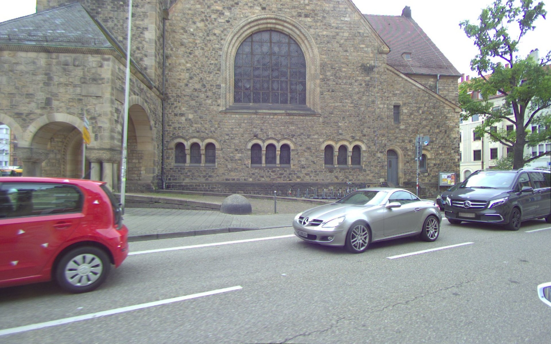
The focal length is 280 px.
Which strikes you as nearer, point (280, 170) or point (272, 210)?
point (272, 210)

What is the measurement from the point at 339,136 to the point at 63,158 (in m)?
17.9

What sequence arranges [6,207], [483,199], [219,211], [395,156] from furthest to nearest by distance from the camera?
[395,156] > [219,211] > [483,199] > [6,207]

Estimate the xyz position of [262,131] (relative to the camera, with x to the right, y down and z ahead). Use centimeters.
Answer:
(-106, -291, 2002)

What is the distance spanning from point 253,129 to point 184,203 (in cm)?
913

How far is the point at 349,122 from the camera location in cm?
2068

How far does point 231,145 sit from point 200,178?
306cm

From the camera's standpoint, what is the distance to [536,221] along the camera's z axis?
31.3ft

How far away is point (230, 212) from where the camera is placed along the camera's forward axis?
416 inches

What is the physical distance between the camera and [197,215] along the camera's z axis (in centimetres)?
960

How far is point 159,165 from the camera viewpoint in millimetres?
19197

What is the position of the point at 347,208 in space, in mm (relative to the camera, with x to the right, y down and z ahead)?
(1464, 687, 5874)

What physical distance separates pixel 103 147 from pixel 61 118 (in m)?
2.38

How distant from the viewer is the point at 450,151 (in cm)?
2258

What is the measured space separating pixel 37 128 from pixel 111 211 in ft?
38.6

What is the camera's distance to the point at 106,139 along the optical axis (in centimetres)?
1228

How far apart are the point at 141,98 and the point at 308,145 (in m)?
11.0

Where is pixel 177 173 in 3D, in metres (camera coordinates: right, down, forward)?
(-6.86, -0.02, 19.40)

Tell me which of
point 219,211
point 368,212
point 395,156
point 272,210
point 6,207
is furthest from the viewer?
point 395,156

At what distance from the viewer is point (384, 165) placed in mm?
20909

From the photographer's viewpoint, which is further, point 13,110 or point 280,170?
point 280,170

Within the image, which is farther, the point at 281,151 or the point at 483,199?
the point at 281,151

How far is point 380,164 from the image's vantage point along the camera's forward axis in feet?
68.4
